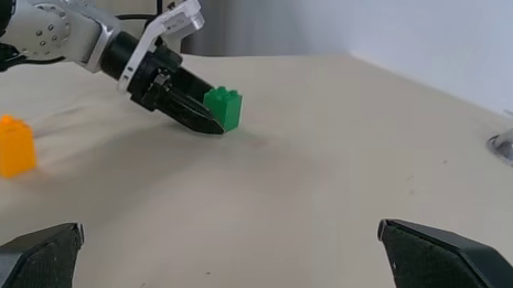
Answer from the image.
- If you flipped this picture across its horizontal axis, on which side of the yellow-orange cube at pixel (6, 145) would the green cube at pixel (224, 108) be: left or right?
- right
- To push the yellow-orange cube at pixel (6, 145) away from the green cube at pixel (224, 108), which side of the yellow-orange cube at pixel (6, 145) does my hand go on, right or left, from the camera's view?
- right
